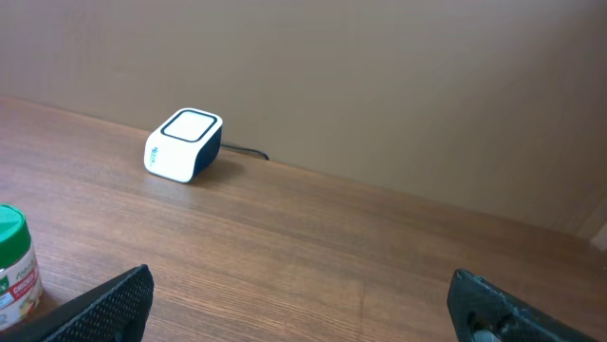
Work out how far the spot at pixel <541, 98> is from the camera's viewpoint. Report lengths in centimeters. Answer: The depth is 53 cm.
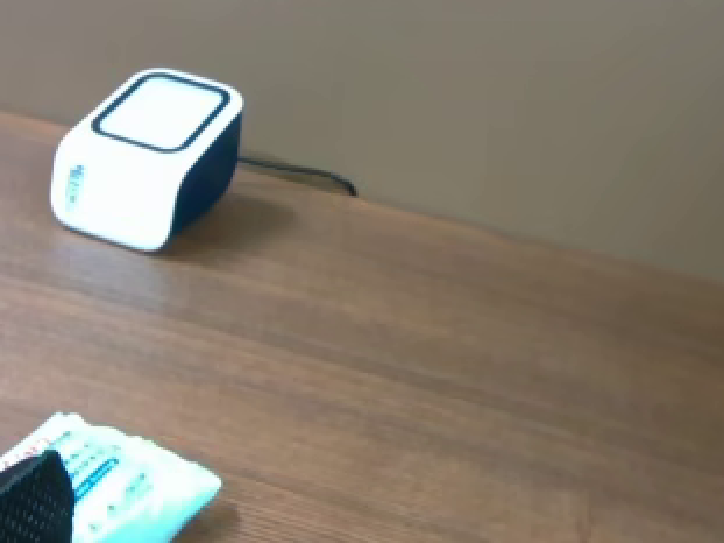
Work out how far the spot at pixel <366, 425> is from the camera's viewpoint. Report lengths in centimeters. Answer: The depth is 40 cm.
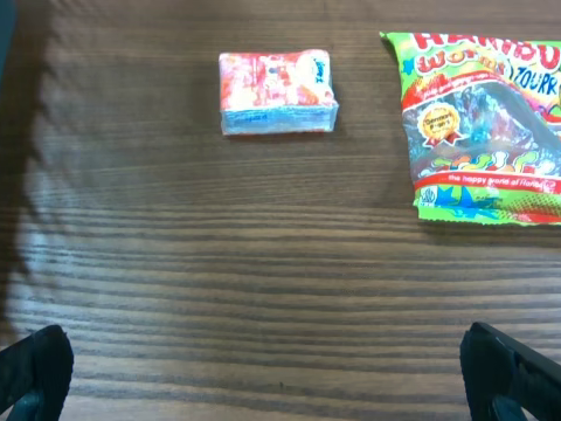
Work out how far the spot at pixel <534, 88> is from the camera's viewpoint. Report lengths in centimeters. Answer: The depth is 27 cm.
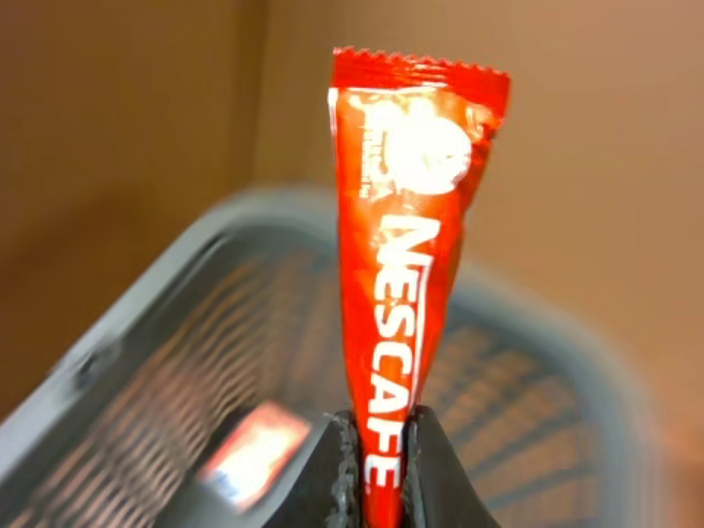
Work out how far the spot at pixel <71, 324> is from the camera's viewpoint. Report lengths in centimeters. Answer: The depth is 45 cm.
